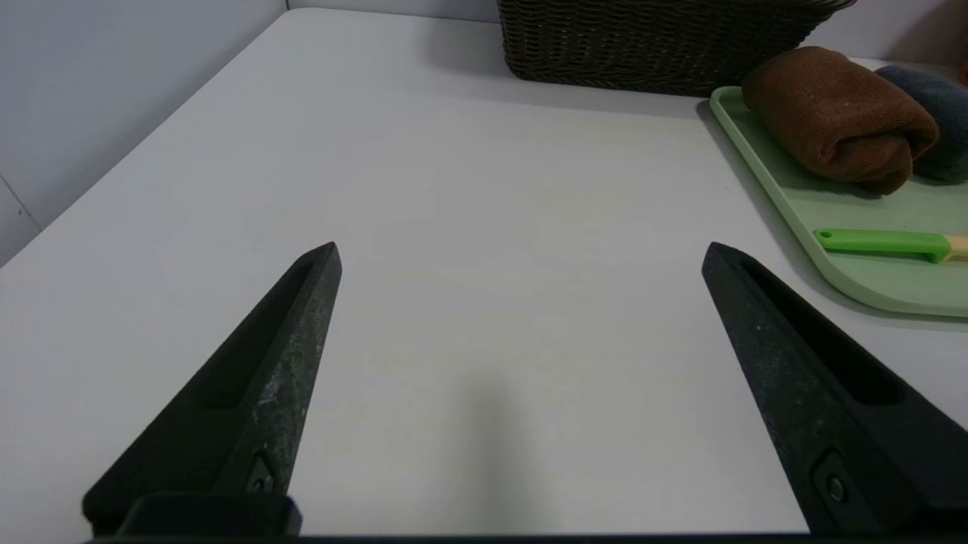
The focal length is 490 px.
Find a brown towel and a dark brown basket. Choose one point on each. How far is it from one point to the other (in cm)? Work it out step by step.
Brown towel: pixel (845, 122), depth ≈ 31.5 cm
Dark brown basket: pixel (656, 46), depth ≈ 40.3 cm
Offset in the image plane ≈ 12.7 cm
Depth offset = 40.3 - 31.5 = 8.8 cm
Straight-line distance = √(offset in the image plane² + depth offset²) = √(12.7² + 8.8²) = 15.5 cm
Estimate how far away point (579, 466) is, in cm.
19.1
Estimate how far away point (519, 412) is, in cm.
20.6
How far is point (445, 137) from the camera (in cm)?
36.4
